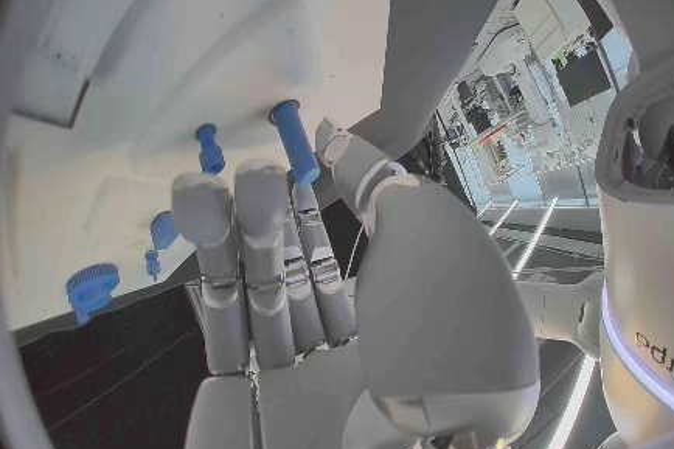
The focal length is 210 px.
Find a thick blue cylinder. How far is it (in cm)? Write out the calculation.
Location: (286, 115)
Opposite edges: (281, 102), (308, 183)
Apparent span = sqrt((308 - 281)^2 + (183 - 102)^2) = 85 px
Physical span ≈ 4.6 cm
Distance = focal length * physical span / apparent span = 210 * 4.6 / 85 = 11.4 cm
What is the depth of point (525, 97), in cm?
195.2
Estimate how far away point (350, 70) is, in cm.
13.9
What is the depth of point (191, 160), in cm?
10.3
